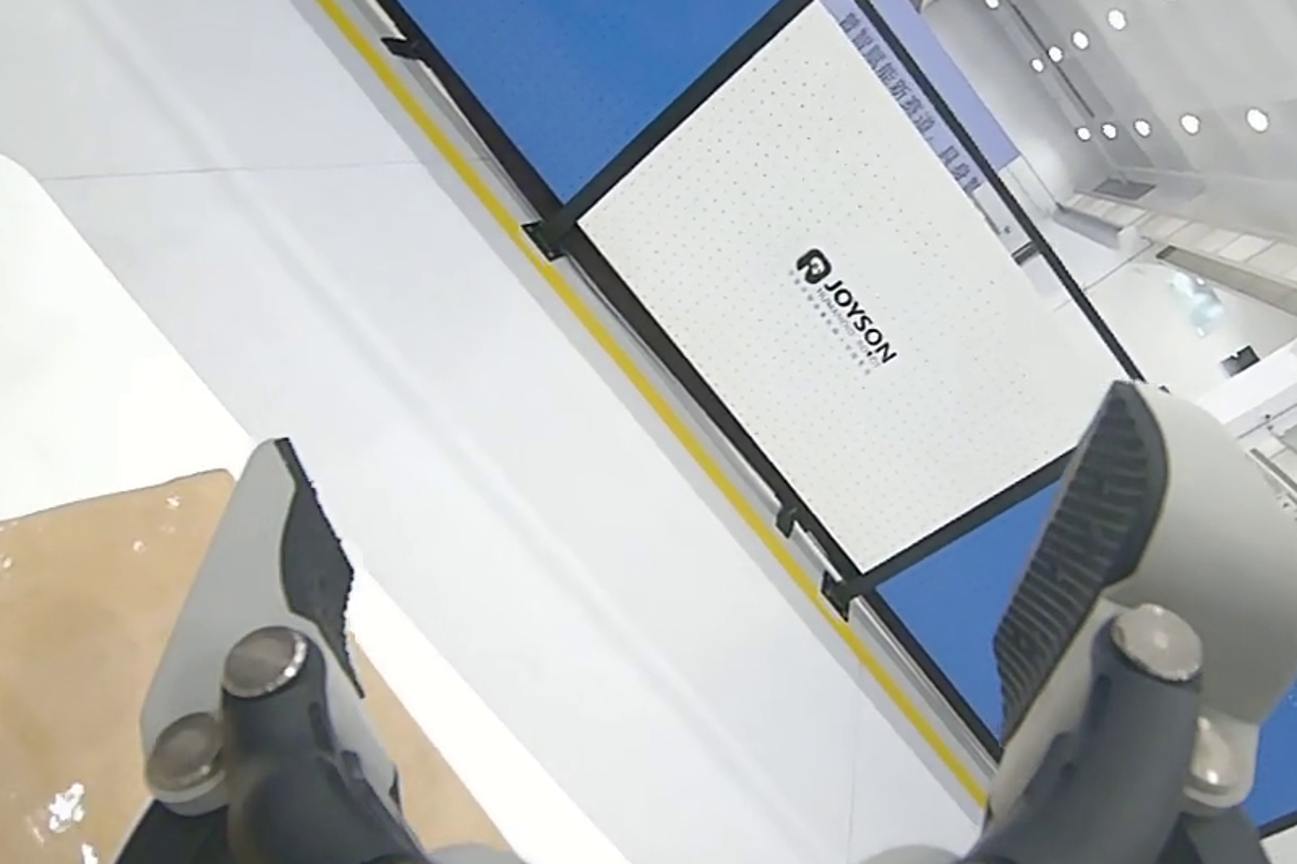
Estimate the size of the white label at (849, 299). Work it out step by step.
Physical size: about 139.5 cm
Endpoints: (698, 111), (1000, 488)
Size in pixels = sqrt((1000 - 698)^2 + (488 - 111)^2) = 483 px
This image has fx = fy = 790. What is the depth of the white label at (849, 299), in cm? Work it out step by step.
Depth = focal length * physical size / size in pixels = 790 * 139.5 / 483 = 228.2 cm
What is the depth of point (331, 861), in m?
0.07
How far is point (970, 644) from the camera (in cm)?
247.7
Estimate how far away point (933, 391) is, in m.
2.27
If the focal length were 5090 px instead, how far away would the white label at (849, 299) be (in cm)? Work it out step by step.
Depth = focal length * physical size / size in pixels = 5090 * 139.5 / 483 = 1470.1 cm
